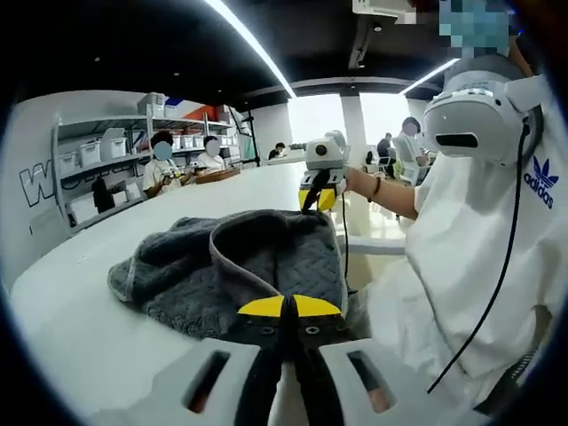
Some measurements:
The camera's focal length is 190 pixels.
How much distance lies between pixel (380, 85) and pixel (289, 56), point to point (meters)? Just the number.
Answer:
3.23
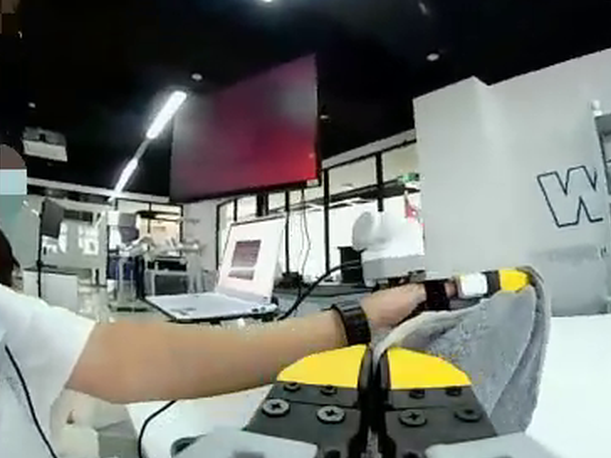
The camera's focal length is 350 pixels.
How much distance lies between pixel (496, 12) and pixel (108, 198), point to point (meters)? Just the number.
Answer:
7.39
